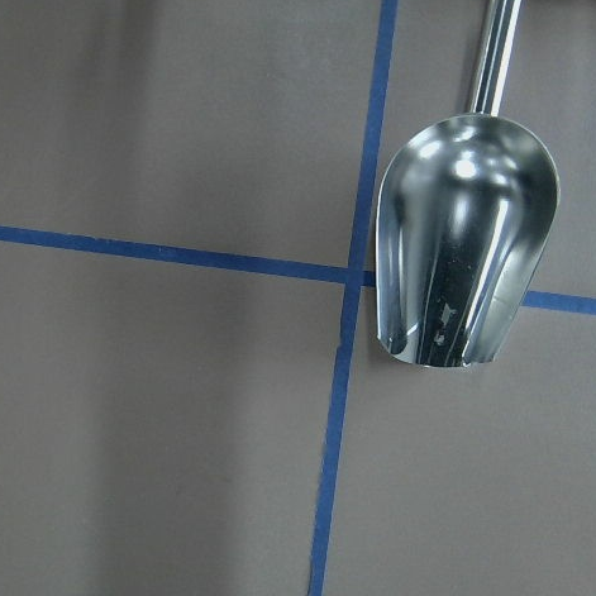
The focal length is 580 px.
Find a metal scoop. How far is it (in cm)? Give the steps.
Location: (470, 190)
Edge pixels: (397, 153), (556, 206)
Span in pixels = √((556 - 397)² + (206 - 153)²) = 168 px
Actual span ≈ 9.3 cm
Distance = focal length · actual span / span in pixels = 580 · 9.3 / 168 = 32.1 cm
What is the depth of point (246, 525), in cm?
37.6
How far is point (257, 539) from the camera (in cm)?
37.5
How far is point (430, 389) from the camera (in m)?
0.368
